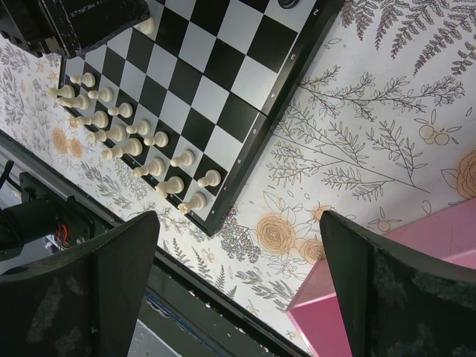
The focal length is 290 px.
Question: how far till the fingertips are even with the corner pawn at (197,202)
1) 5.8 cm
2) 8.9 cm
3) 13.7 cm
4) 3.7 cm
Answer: 2

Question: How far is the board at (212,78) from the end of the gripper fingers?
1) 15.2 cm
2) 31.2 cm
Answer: 1

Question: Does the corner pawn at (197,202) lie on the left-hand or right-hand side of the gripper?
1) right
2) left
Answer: 2

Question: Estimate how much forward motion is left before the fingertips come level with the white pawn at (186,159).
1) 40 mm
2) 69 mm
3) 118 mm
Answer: 3

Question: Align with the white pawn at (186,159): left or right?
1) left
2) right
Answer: 1

